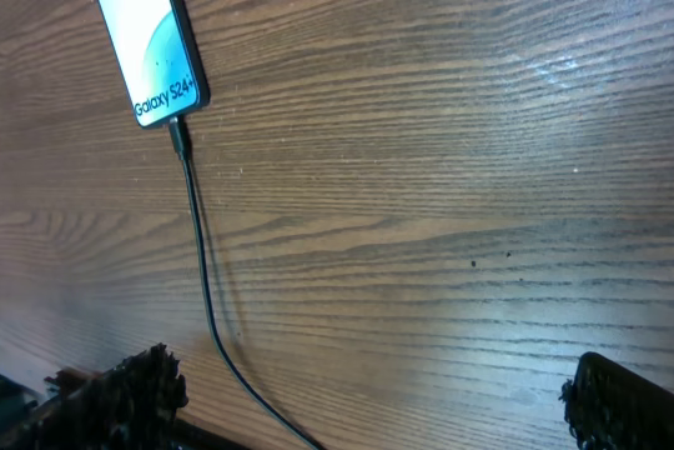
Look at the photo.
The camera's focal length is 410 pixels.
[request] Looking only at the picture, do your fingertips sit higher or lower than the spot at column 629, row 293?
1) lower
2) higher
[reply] 1
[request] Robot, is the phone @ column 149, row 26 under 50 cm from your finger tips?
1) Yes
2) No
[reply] 1
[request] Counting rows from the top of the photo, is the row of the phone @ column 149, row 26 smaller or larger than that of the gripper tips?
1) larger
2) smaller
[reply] 2
